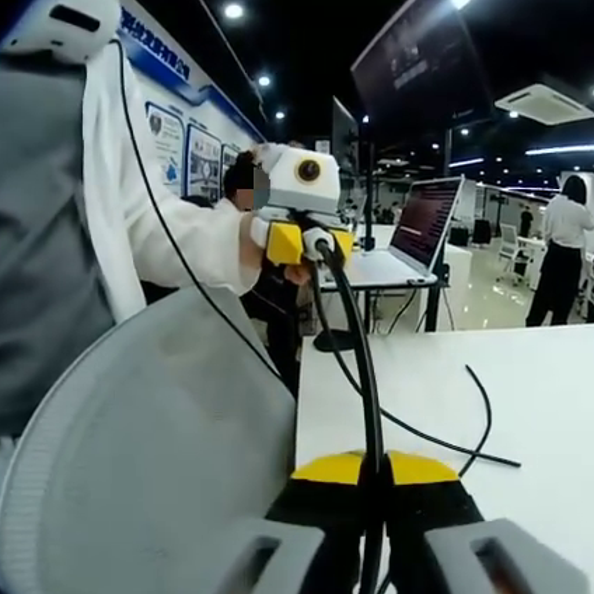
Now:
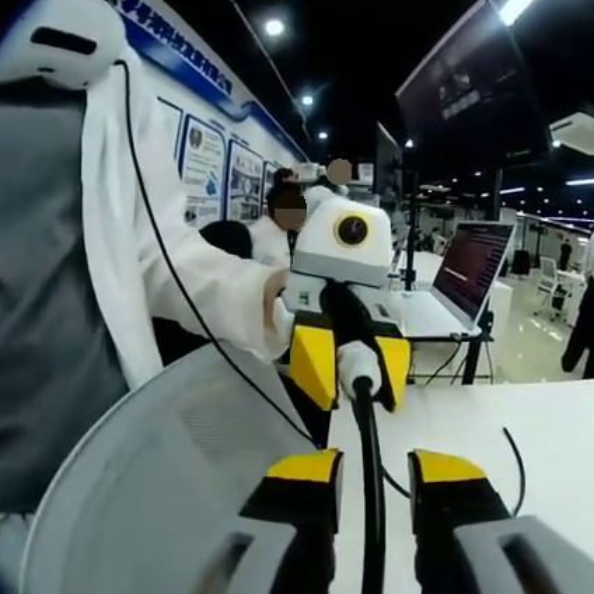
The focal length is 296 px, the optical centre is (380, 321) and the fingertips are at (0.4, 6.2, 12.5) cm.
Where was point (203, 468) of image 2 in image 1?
[185, 399]
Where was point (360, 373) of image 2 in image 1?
[319, 236]
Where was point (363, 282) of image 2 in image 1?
[320, 210]
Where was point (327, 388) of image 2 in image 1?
[296, 250]
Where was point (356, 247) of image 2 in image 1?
[312, 183]
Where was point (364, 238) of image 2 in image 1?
[318, 176]
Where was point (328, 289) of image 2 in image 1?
[291, 215]
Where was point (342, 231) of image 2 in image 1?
[301, 171]
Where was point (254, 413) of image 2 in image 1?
[230, 352]
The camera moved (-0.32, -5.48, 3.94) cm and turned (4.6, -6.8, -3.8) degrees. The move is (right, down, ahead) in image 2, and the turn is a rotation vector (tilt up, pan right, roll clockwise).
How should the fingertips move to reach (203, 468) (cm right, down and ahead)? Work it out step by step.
In image 1: (185, 399)
Lens distortion: too large to triangulate
Depth: about 21.7 cm
Right of the camera: about -16.6 cm
Down from the camera: about 14.0 cm
Offset = (right, down, depth) - fingertips = (-16.6, 14.0, 21.7) - (0.4, 6.2, 12.5) = (-17.0, 7.8, 9.2) cm
Between the fingers? no
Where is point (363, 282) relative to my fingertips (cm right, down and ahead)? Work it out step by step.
In image 1: (320, 210)
Lens distortion: too large to triangulate
Depth: about 24.0 cm
Right of the camera = (x - centre x) * depth / focal length = (363 - 380) * 24.0 / 296 = -1.4 cm
Down from the camera = (y - centre y) * depth / focal length = (282 - 321) * 24.0 / 296 = -3.2 cm
Offset = (right, down, depth) - fingertips = (-1.4, -3.2, 24.0) - (0.4, 6.2, 12.5) = (-1.8, -9.4, 11.5) cm
Between the fingers? no
